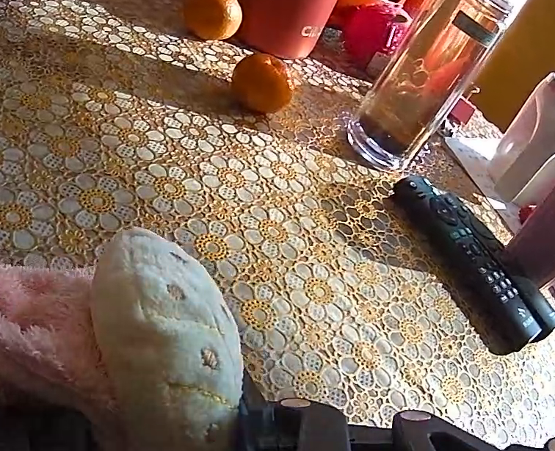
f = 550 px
[INFO] pixel (448, 186) z distance from camera: 0.499 meters
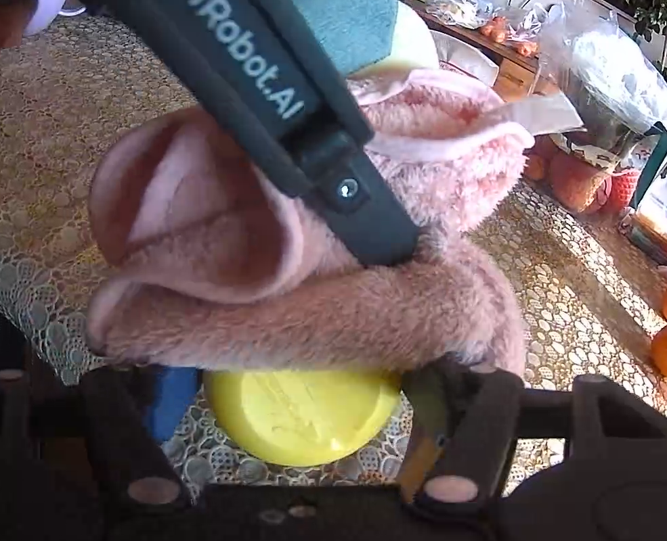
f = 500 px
[INFO] pixel (322, 151) z distance from camera: 0.087 meters
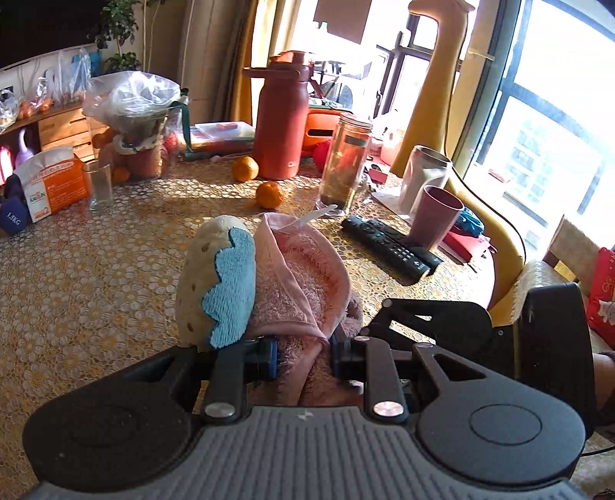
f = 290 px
[INFO] pixel (340, 98) z distance from camera: 2.010 meters
